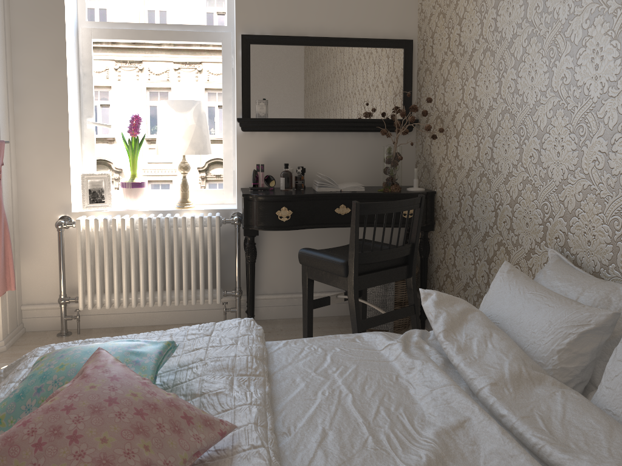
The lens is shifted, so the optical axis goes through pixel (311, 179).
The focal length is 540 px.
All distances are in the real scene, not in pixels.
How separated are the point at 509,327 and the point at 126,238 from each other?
2.17 metres

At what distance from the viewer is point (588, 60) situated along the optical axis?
1.77 m

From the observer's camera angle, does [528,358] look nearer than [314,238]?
Yes

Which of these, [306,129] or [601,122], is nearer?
[601,122]

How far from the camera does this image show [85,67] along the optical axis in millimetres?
3285

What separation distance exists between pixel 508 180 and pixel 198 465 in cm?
174

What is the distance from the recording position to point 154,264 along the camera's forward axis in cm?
313

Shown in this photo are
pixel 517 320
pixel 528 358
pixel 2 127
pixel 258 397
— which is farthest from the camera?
pixel 2 127

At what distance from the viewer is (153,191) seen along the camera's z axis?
11.2ft

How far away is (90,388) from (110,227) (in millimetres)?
2177

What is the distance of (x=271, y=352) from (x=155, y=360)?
458 mm

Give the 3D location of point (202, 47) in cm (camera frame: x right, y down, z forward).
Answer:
(-69, -83, 339)

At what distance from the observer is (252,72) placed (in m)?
3.20

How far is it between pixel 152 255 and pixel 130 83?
1099 millimetres

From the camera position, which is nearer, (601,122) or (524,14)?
(601,122)

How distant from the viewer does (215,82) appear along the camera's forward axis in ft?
11.2

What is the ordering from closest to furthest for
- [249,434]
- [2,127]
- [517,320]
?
[249,434]
[517,320]
[2,127]

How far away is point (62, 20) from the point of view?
119 inches

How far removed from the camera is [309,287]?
103 inches

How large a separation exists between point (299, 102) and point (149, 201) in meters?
1.16

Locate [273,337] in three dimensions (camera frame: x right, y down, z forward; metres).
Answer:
(-0.21, 0.90, 3.03)

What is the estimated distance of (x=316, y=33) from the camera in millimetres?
3244

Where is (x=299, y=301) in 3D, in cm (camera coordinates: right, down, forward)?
(-7, 77, 335)
